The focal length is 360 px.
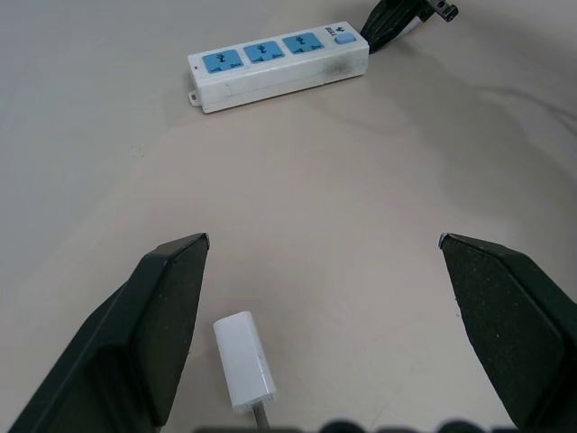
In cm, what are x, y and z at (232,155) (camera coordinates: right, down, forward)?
(-5.0, -5.6, 31.4)

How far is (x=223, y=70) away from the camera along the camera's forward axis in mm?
325

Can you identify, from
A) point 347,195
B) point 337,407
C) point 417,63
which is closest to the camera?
point 337,407

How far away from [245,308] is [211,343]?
0.100 feet

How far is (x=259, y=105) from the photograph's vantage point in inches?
13.74

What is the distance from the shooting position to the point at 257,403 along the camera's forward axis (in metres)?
0.20

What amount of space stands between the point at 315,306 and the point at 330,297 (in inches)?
0.49

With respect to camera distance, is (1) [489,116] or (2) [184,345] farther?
(1) [489,116]

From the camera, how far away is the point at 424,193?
292 millimetres

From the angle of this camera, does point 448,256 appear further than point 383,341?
No

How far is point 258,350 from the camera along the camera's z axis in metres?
0.20

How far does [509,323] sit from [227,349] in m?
0.16

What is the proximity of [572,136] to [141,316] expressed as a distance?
1.314 feet

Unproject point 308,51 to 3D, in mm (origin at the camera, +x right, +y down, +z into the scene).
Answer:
(20, -161, 342)

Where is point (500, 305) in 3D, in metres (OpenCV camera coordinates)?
(0.045, 0.019, 0.075)

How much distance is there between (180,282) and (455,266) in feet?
0.23

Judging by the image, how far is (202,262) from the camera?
0.10 m

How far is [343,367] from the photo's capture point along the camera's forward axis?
0.724 ft

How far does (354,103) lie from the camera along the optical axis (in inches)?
13.71

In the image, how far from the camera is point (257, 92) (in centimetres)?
34.4

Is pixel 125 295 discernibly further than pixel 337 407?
No

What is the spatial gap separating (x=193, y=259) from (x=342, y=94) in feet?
1.02

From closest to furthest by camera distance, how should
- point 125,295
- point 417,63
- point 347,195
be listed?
point 125,295 < point 347,195 < point 417,63
